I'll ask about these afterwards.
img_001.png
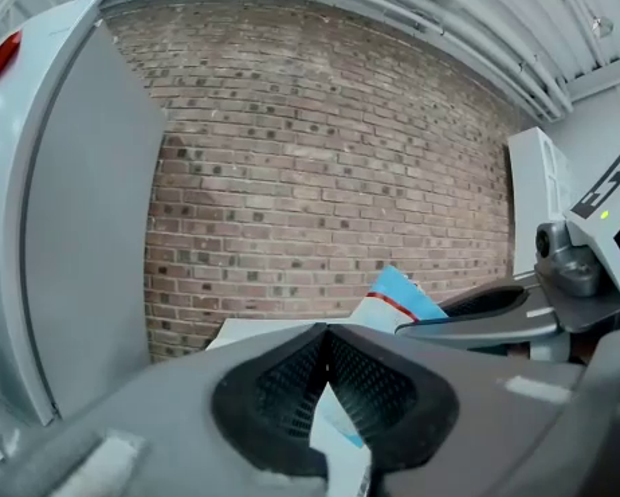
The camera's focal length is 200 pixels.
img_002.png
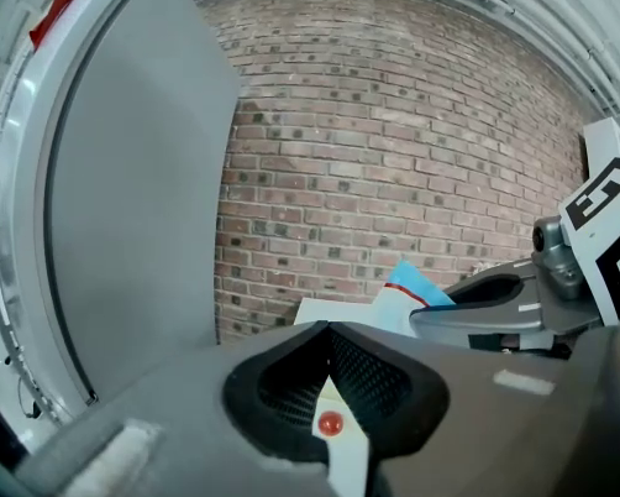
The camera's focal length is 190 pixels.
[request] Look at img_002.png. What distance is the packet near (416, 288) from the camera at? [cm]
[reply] 14.4 cm
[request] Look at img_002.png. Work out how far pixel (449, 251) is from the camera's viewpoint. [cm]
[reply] 59.5 cm
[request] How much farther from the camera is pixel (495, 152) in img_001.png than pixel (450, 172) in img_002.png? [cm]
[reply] 47.7 cm
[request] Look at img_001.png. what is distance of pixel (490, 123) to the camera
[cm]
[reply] 100.4 cm
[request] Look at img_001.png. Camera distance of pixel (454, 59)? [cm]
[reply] 91.1 cm
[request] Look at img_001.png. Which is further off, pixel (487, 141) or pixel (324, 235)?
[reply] pixel (487, 141)
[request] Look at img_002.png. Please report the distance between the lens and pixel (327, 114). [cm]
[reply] 55.6 cm
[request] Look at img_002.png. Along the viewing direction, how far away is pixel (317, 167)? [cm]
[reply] 59.2 cm
